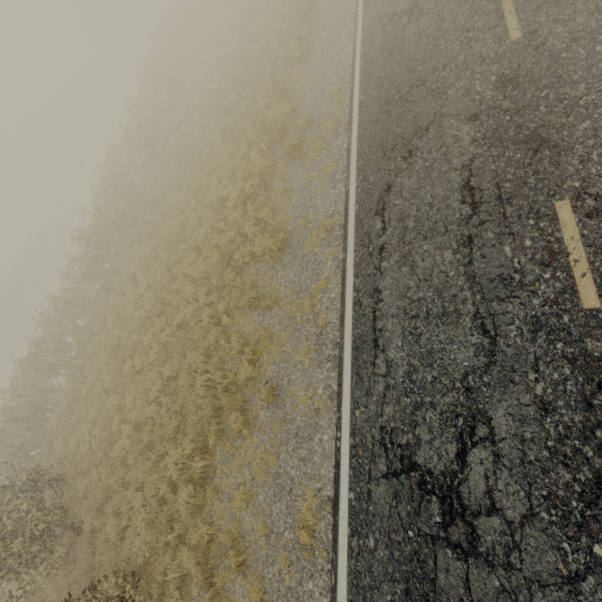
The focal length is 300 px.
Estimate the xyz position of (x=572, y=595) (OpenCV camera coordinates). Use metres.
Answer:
(2.94, 3.20, 3.26)

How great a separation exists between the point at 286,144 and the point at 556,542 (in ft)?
32.6

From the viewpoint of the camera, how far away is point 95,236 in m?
15.1

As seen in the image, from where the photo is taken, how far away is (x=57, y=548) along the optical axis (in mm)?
8094

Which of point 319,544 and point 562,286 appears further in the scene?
point 319,544

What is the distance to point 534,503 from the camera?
3672mm

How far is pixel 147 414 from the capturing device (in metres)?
8.73

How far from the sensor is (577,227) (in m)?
4.41

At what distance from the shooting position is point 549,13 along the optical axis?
5902 mm

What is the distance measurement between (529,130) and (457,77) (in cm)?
241

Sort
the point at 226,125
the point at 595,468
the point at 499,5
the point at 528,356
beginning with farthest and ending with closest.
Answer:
the point at 226,125, the point at 499,5, the point at 528,356, the point at 595,468

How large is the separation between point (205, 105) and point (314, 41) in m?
6.82

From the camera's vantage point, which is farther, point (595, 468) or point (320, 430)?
point (320, 430)

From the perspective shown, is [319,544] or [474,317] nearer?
[474,317]

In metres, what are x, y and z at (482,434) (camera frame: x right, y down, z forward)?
(2.53, 1.86, 4.21)

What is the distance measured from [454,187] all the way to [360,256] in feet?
7.17

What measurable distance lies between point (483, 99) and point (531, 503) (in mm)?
7035

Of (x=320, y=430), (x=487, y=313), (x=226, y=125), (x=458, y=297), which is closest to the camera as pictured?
(x=487, y=313)

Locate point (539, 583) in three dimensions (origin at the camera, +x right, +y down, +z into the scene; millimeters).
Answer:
(2717, 3221, 3430)

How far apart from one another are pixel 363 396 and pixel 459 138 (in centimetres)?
545

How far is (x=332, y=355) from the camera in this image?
6.27 metres

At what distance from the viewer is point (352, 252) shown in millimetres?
6758
